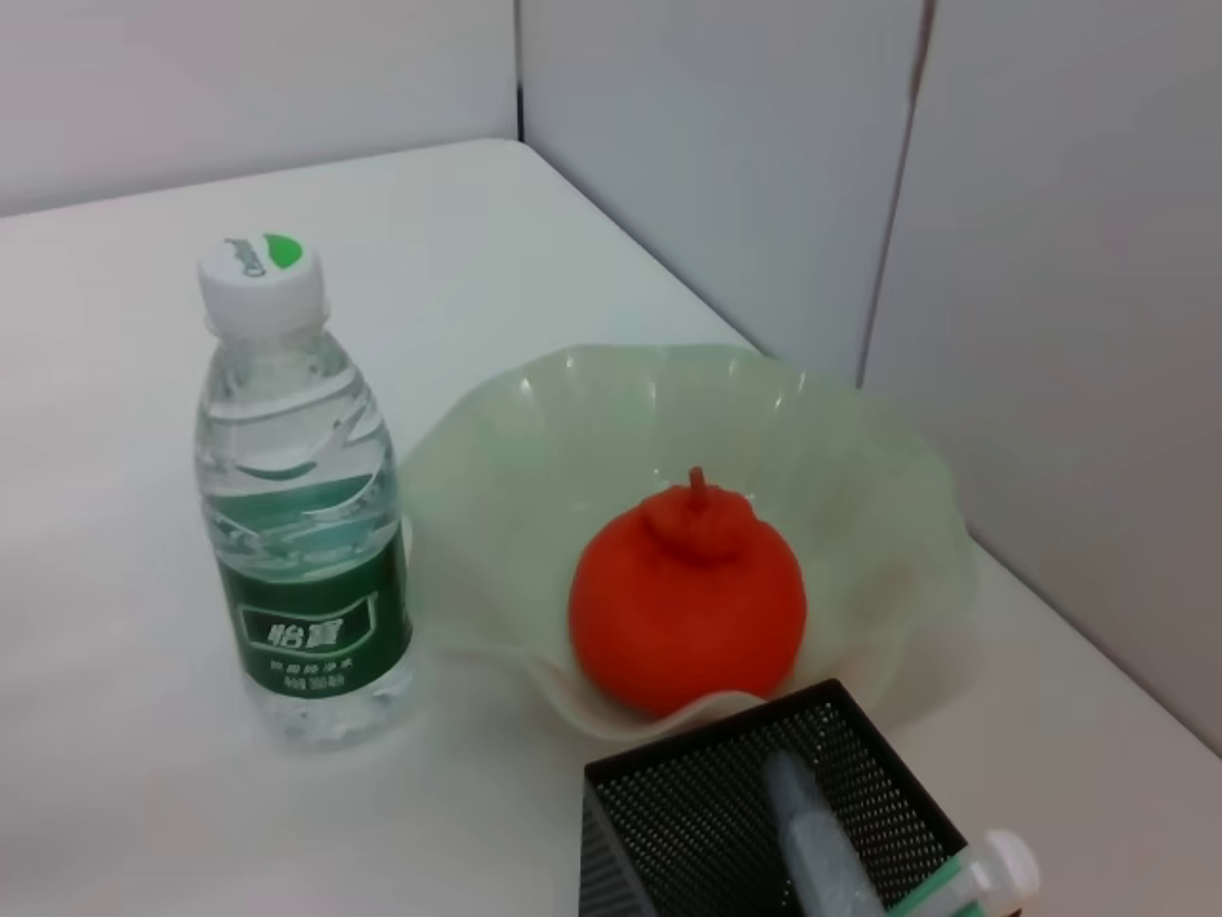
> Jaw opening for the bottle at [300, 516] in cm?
5.8
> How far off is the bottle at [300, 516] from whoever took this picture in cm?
34.5
